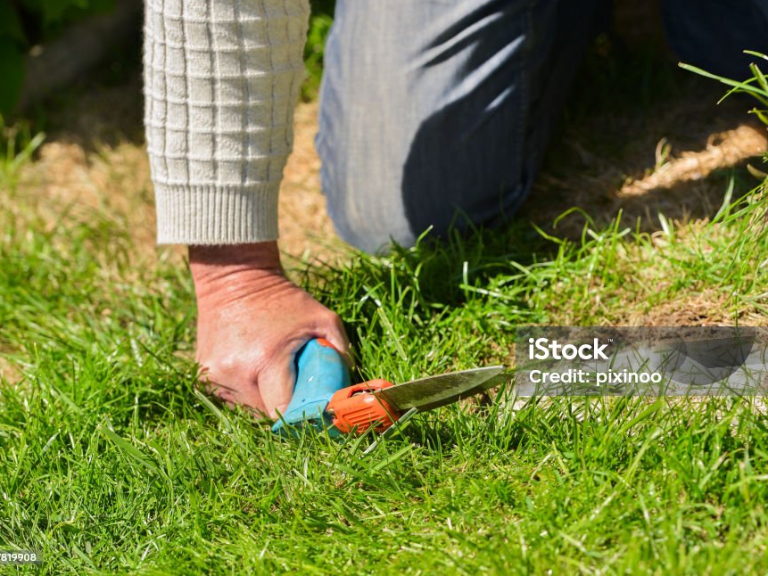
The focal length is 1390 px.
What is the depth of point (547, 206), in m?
1.260
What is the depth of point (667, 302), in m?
1.063
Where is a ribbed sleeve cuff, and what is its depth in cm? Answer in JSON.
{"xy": [216, 214], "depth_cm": 103.3}
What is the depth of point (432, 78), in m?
1.216
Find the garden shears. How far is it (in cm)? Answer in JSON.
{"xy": [369, 395], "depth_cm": 93.6}
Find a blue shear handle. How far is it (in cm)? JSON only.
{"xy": [313, 388], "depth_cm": 99.1}
